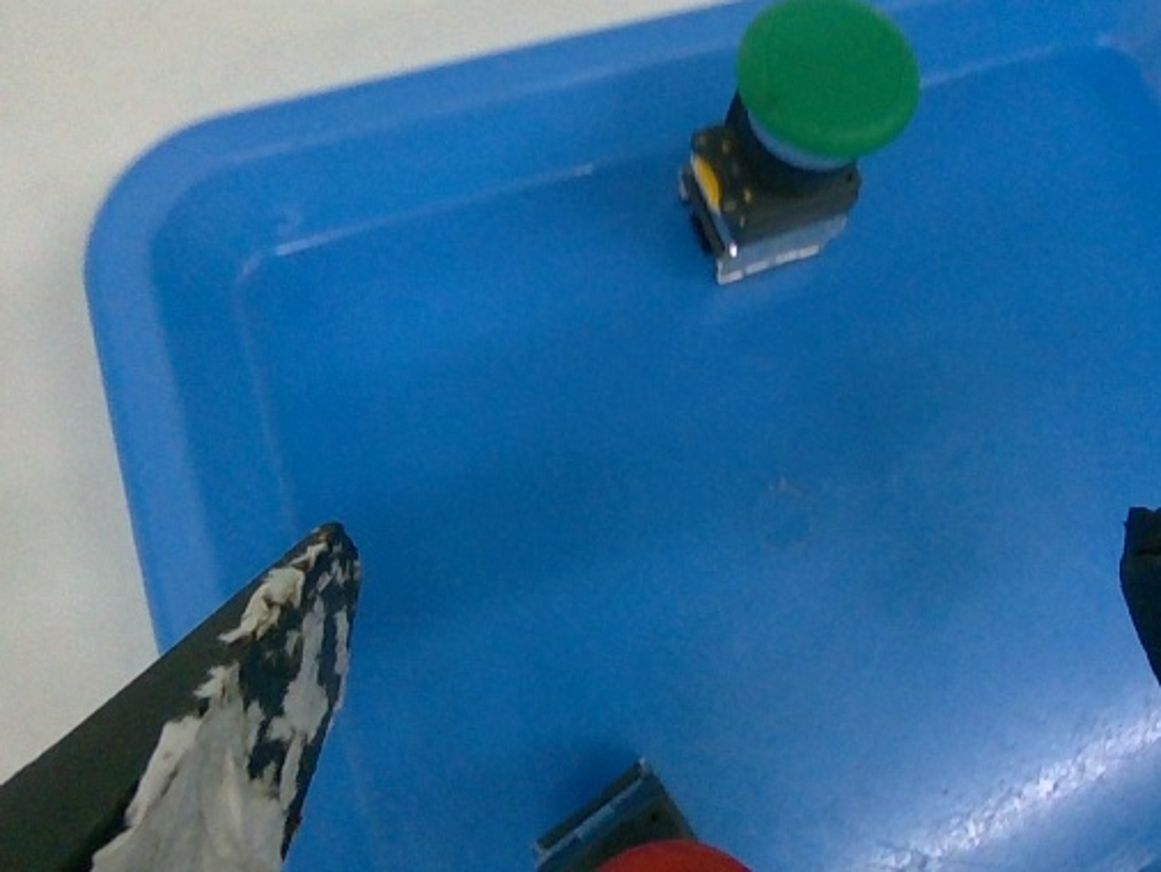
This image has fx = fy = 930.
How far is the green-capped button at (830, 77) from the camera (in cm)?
18.8
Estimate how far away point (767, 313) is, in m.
0.248
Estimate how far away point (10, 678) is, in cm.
19.8
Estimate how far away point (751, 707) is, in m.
0.217
